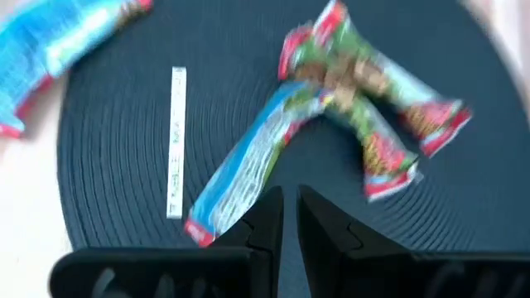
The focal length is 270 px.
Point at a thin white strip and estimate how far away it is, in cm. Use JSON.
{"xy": [177, 118], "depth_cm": 17.6}
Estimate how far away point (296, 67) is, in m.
0.179
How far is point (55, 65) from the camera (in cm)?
15.3
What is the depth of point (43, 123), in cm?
16.0
